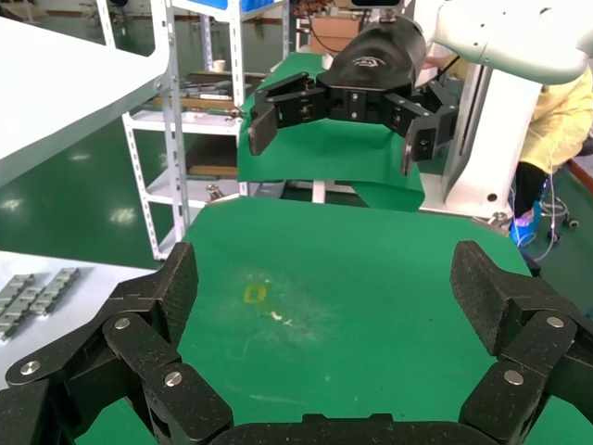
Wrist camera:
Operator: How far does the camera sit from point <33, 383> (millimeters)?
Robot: approx. 86 millimeters
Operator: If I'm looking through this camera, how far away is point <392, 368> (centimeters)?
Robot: approx. 47.5 centimeters
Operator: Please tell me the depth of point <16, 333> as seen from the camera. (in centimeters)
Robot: approx. 61.0 centimeters
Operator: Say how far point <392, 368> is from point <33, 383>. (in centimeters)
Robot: approx. 44.7 centimeters
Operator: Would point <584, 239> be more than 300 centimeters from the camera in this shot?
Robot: nope
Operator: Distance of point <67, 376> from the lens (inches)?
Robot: approx. 3.7 inches
